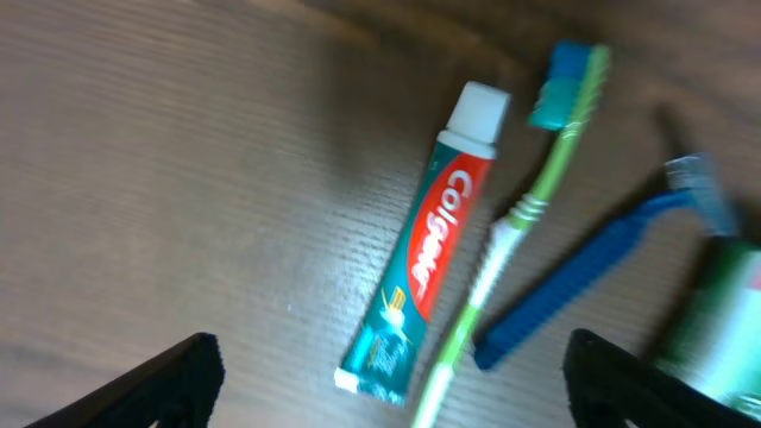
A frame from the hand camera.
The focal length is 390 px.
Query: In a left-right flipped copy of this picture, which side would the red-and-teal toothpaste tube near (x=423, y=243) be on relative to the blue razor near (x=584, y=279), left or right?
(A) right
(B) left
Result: (A)
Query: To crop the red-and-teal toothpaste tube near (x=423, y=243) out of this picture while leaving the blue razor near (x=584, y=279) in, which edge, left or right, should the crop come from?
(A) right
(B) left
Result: (B)
